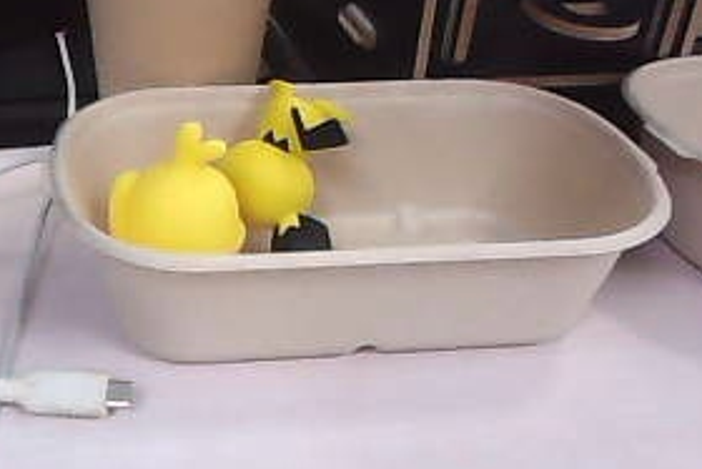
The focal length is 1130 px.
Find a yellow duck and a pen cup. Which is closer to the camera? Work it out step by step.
Yellow duck: pixel (171, 204), depth ≈ 33.1 cm
Pen cup: pixel (171, 23), depth ≈ 37.7 cm
Depths: 33.1 < 37.7
Answer: yellow duck
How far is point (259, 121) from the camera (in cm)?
38.5
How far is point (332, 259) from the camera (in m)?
0.30
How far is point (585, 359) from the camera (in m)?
0.35
